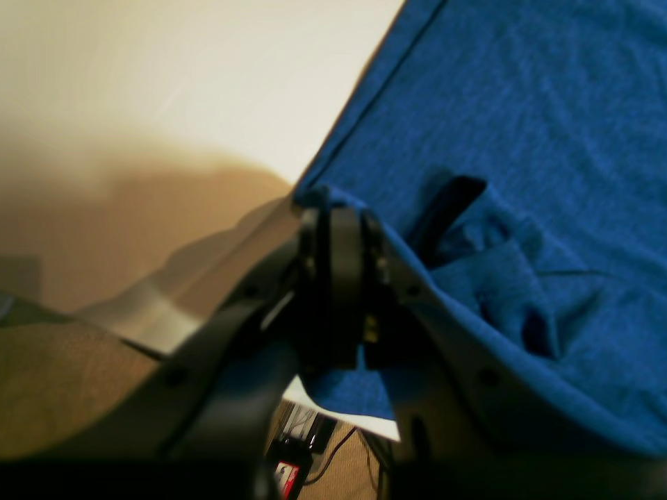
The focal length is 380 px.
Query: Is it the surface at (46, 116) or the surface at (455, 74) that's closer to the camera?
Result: The surface at (46, 116)
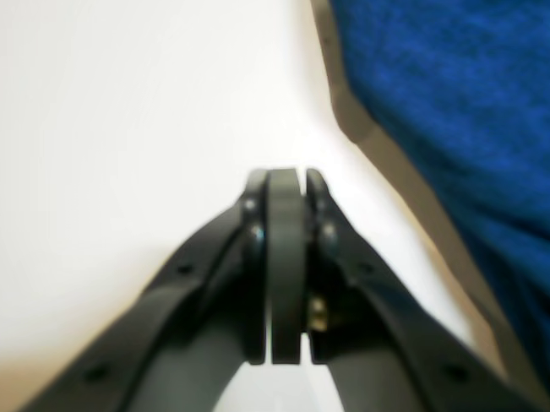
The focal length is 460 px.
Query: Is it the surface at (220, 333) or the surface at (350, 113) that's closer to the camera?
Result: The surface at (220, 333)
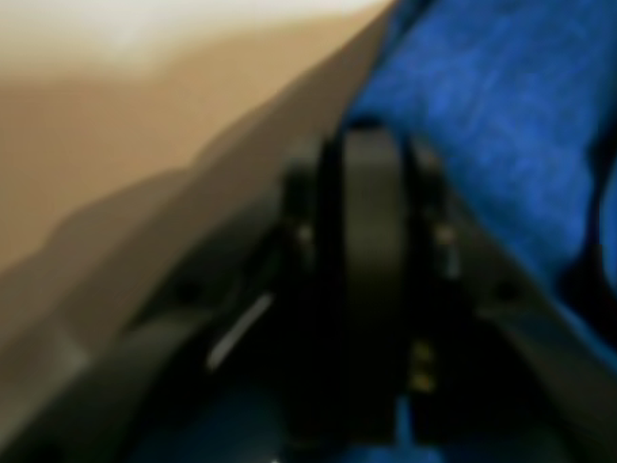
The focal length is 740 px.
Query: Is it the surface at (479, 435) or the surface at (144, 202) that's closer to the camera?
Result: The surface at (479, 435)
